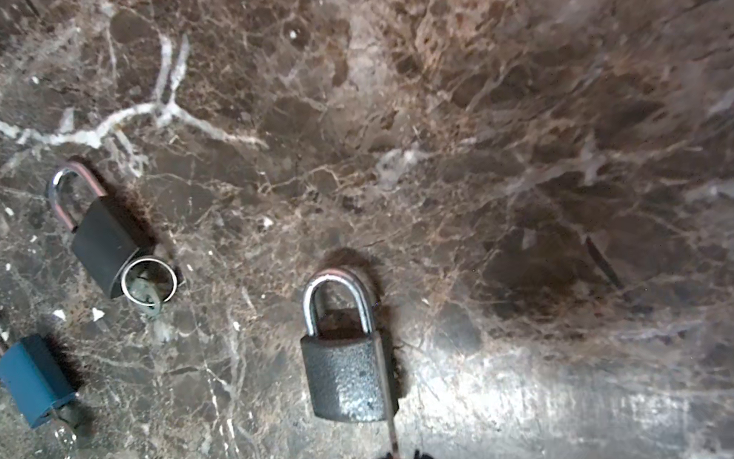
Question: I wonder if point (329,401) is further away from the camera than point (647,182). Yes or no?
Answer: yes

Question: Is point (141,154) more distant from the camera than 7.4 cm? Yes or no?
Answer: yes

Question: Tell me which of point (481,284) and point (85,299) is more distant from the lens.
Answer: point (85,299)

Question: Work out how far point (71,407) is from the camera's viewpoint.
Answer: 22.6 cm

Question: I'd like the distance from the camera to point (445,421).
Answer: 13.9 cm

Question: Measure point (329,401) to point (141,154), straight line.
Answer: 12.2 cm

